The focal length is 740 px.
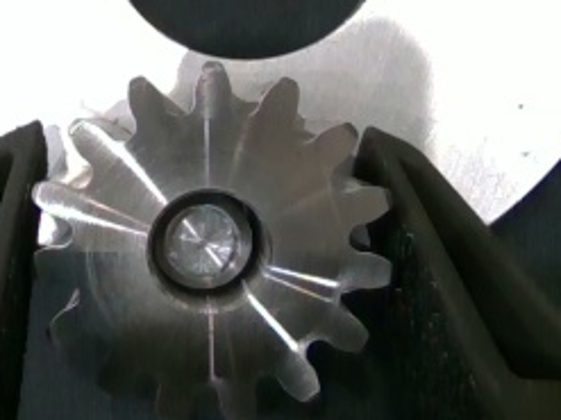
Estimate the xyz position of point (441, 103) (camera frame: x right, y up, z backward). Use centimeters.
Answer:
(2.7, 1.8, -13.3)

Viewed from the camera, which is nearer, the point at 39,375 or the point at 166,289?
the point at 166,289

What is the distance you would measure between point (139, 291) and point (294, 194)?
0.024m

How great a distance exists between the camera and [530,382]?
8.4 centimetres

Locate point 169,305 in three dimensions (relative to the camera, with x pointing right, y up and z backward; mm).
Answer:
(-15, -13, -97)

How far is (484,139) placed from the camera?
13.5 cm

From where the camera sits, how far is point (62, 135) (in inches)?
4.83

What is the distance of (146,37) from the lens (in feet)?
0.409

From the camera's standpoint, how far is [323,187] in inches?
4.02

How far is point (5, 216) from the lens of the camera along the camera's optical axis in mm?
91

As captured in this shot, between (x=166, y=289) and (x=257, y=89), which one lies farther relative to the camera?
(x=257, y=89)

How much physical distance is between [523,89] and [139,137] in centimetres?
7.1

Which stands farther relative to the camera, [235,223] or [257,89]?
[257,89]

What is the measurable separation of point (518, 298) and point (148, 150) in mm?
49

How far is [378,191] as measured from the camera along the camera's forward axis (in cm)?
10.5

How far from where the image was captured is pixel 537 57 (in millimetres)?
135

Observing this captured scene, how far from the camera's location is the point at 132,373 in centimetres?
9.8

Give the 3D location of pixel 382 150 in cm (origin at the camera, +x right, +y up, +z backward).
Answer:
(1.5, 0.9, -12.0)

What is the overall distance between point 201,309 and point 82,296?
1.6 cm

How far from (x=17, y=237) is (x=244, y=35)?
63 millimetres

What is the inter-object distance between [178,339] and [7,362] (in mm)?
22
